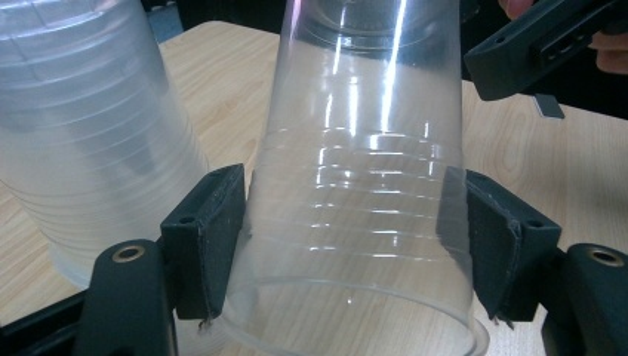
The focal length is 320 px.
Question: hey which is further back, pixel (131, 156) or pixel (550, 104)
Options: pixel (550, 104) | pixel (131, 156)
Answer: pixel (550, 104)

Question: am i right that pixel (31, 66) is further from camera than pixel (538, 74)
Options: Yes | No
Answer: No

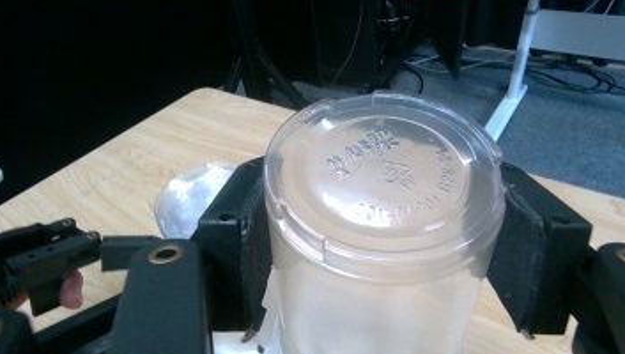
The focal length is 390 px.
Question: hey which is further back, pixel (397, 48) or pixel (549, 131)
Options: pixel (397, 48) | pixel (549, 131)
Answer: pixel (397, 48)

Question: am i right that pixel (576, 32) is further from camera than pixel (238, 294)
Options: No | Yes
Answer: Yes

